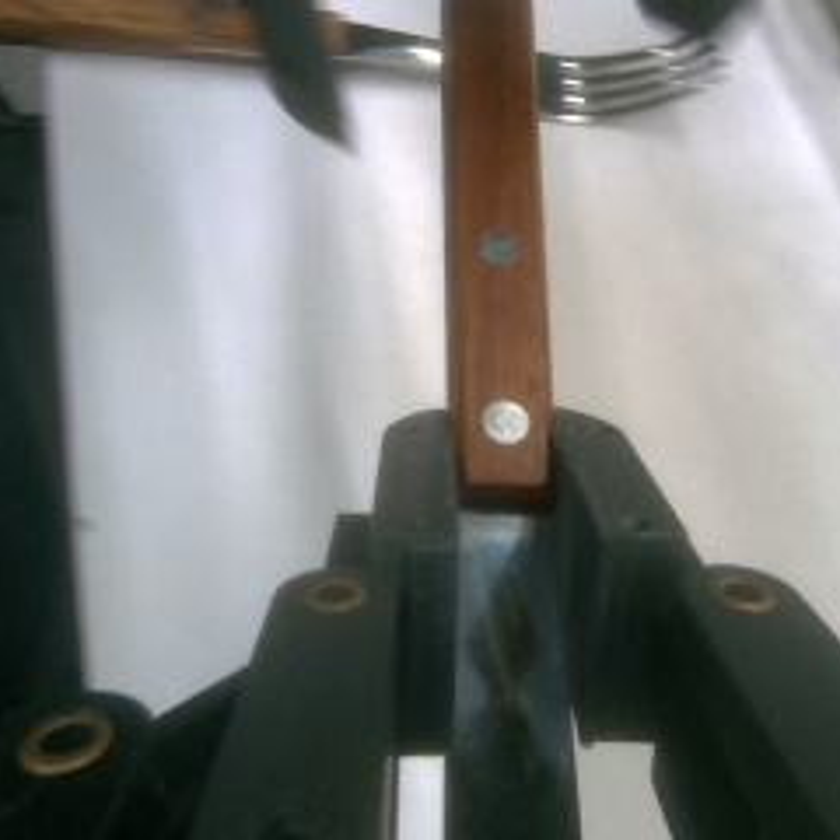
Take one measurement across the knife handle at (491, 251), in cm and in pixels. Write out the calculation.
Real size ~ 1.1 cm
Endpoints: (445, 253), (540, 250)
Size in pixels = sqrt((540 - 445)**2 + (253 - 250)**2) = 95 px
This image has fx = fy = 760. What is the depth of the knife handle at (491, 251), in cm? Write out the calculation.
Distance from the camera = focal length * real size / size in pixels = 760 * 1.1 / 95 = 8.8 cm
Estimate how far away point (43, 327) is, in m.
0.218
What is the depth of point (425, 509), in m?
0.077
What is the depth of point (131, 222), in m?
0.183
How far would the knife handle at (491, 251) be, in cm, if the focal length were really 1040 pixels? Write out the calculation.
Distance from the camera = focal length * real size / size in pixels = 1040 * 1.1 / 95 = 12.0 cm
